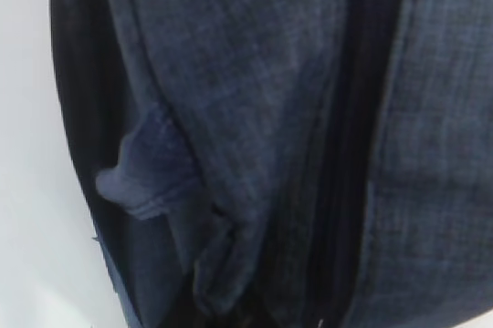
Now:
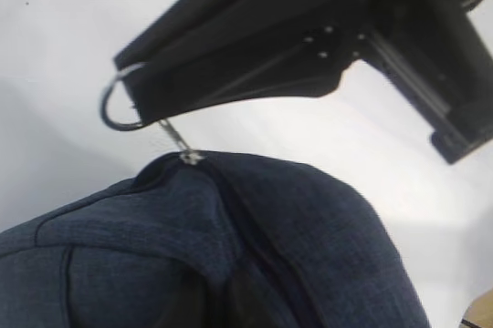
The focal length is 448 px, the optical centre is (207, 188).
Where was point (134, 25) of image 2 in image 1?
out of view
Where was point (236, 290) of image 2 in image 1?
on the gripper
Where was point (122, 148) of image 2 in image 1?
out of view
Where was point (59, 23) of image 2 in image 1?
out of view
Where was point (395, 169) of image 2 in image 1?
out of view
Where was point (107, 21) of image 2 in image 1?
out of view
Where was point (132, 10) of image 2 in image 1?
out of view
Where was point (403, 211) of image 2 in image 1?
out of view
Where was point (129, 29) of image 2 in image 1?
out of view
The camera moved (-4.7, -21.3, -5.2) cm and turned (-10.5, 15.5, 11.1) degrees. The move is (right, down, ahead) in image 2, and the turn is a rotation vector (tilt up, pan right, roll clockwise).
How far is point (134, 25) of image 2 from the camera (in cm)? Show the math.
Same point in image 1: out of view, so can't triangulate
Depth by eye ≈ 36.8 cm
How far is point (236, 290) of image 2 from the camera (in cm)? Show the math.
Same point in image 1: it moves with the camera, so can't triangulate
Depth by eye ≈ 10.5 cm
